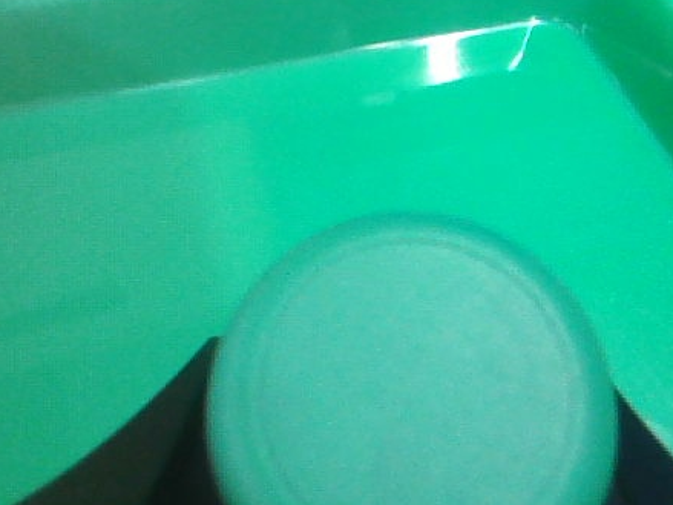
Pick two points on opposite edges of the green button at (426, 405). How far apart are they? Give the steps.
Real size ≈ 3.7 cm
Opposite edges: (209, 405), (612, 405)
Size in pixels = 612 - 209 = 403 px
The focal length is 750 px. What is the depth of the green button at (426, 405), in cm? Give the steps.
Depth = focal length * real size / size in pixels = 750 * 3.7 / 403 = 6.9 cm
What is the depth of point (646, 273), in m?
0.187
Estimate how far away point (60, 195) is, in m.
0.198
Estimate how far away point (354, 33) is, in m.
0.236
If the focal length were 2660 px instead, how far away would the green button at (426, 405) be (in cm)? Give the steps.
Depth = focal length * real size / size in pixels = 2660 * 3.7 / 403 = 24.4 cm
